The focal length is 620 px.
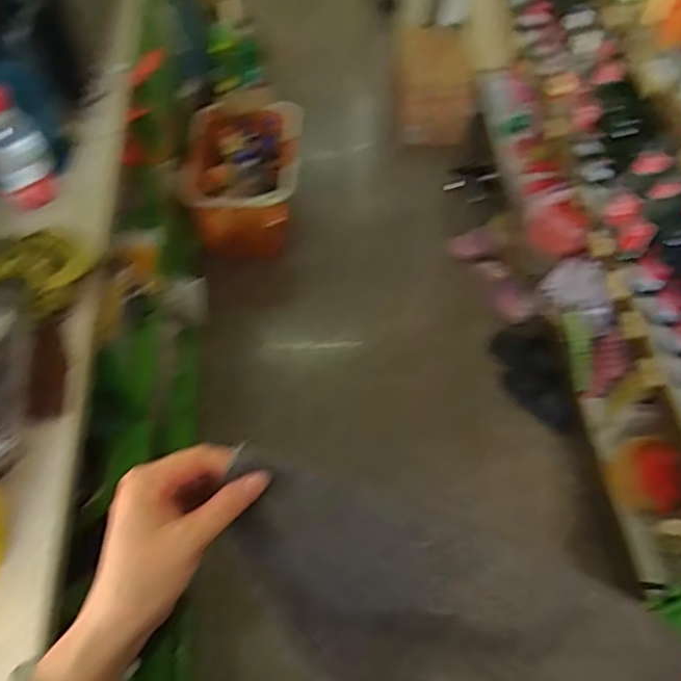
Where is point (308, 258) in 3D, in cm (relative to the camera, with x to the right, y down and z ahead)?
(-10.8, -26.8, 209.1)

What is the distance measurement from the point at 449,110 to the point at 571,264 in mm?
947

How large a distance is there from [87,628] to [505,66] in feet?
7.211

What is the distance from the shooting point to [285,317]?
1918 mm

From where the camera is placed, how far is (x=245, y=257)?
191.3 centimetres

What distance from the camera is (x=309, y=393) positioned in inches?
63.90

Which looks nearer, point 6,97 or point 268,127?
point 6,97

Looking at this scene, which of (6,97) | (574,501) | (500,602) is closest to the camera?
(500,602)

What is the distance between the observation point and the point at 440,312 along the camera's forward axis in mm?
1882

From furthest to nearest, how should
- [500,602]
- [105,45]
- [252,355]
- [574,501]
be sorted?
[252,355], [574,501], [105,45], [500,602]

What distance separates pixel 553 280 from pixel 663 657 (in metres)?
1.366

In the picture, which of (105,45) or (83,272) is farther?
(105,45)

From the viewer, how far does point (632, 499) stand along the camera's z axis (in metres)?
1.350

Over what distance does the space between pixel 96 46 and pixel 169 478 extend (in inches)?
40.32

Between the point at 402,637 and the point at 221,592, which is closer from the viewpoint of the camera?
the point at 402,637

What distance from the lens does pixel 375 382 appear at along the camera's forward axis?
178.9 centimetres

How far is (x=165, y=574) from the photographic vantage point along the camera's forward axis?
334 mm

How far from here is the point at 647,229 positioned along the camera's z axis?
1.282 metres

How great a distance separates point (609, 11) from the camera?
1.314 meters

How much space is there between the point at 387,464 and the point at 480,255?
0.728 meters

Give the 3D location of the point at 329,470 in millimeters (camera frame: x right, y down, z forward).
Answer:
(-31, 350, 1645)

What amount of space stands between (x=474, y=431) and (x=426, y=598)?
1352mm

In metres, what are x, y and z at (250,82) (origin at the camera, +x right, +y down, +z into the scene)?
(-0.304, -0.855, 2.151)
